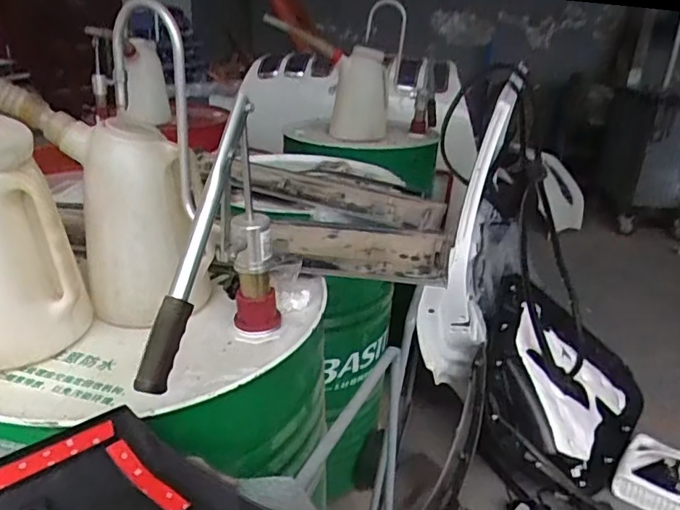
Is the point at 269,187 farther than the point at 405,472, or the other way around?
the point at 405,472

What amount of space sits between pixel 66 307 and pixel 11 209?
144 millimetres

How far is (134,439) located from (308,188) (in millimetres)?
893

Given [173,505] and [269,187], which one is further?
[269,187]

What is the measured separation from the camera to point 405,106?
8.065 ft

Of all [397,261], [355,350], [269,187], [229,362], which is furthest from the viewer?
[355,350]

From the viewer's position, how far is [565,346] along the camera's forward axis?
2037 millimetres

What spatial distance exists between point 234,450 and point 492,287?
1.318 metres

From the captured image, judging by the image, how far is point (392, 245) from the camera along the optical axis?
3.190ft

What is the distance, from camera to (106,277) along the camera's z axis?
30.59 inches

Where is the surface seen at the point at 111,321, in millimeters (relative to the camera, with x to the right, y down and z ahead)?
(-332, 96, 787)

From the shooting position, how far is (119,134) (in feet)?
2.398

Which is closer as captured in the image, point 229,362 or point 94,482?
point 94,482

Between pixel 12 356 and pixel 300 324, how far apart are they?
1.240 ft

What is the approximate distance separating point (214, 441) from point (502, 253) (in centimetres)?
144.3

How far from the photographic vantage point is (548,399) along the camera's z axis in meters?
1.855

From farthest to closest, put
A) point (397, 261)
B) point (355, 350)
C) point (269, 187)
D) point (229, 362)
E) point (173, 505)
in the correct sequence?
point (355, 350) > point (269, 187) > point (397, 261) > point (229, 362) > point (173, 505)

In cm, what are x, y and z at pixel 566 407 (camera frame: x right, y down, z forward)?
(75.4, 50.8, 187.9)

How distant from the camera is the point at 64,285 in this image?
0.700 meters

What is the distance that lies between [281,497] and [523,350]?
4.748 ft

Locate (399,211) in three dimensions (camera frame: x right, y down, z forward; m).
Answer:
(0.130, -0.096, 1.220)

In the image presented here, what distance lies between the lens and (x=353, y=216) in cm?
120.9

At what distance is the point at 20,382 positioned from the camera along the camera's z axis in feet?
2.195
